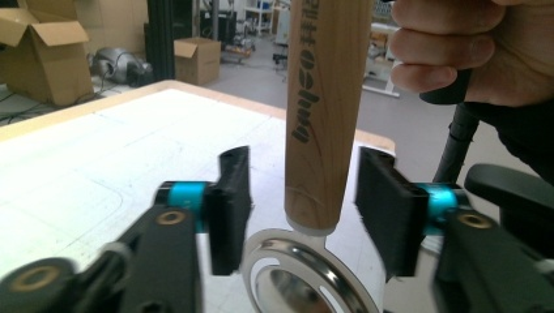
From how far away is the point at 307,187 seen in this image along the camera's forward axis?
0.095m

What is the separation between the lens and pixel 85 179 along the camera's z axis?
1.103 feet

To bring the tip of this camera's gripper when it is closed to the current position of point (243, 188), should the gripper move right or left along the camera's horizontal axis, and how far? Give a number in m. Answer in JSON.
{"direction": "left", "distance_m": 0.020}

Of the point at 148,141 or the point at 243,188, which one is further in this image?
the point at 148,141

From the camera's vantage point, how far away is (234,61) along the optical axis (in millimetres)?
3614

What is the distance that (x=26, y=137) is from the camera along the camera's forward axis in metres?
0.396

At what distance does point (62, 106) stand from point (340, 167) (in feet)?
7.788

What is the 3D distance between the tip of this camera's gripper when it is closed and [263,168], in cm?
29.6

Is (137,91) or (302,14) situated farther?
(137,91)

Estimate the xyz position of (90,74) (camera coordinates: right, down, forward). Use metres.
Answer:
(-1.339, -0.585, 2.021)

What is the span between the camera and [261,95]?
2.621 meters

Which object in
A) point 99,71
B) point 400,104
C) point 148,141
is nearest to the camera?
point 148,141

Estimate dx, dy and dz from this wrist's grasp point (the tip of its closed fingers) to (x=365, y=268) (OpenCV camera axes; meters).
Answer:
(0.076, 0.102, 0.163)

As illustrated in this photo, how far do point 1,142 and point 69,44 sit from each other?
1.884m

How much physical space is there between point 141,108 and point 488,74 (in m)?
0.528

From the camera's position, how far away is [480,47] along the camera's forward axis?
5.13 inches

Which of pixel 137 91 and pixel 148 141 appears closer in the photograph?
pixel 148 141

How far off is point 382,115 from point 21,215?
2658 millimetres

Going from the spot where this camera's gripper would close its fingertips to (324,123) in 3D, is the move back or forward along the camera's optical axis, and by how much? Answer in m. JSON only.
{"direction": "back", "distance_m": 0.029}

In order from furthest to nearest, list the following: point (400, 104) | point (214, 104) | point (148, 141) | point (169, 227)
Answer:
point (400, 104) → point (214, 104) → point (148, 141) → point (169, 227)

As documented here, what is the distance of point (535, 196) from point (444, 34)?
30.7 centimetres

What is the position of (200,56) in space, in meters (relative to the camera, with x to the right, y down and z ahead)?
(-0.680, -0.886, 2.511)

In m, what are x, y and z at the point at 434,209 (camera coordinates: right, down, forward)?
(0.044, 0.015, 0.079)

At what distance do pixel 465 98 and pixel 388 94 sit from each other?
3345 mm

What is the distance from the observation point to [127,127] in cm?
46.1

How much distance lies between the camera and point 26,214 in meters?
0.279

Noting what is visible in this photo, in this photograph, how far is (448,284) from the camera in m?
0.070
